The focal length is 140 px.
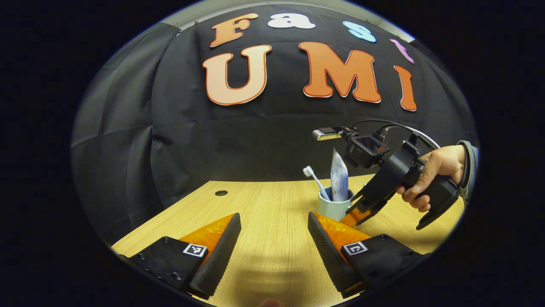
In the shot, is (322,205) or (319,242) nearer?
(319,242)

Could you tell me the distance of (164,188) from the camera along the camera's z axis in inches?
21.00

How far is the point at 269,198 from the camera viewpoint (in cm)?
50.2

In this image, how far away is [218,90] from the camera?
495 mm

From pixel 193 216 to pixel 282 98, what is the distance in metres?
0.596

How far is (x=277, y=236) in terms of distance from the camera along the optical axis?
29.2 centimetres

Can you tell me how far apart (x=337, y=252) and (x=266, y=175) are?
0.585m

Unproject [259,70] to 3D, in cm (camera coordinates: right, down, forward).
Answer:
(-5.1, -40.1, 45.2)

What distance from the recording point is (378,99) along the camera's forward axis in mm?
449

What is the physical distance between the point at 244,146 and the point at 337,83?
0.516m

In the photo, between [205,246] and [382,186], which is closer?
[205,246]

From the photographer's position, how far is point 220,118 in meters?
0.545

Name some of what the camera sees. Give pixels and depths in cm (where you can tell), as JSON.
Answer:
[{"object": "desktop", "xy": [272, 204], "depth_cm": 45.1}, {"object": "toothbrush", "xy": [315, 181]}]

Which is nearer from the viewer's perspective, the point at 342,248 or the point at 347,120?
the point at 342,248

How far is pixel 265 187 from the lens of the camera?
23.54 inches

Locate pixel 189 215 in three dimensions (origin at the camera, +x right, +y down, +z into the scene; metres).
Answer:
(-0.285, 0.229, 0.362)

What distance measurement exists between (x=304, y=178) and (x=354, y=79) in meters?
0.585

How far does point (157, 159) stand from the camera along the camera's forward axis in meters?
0.486
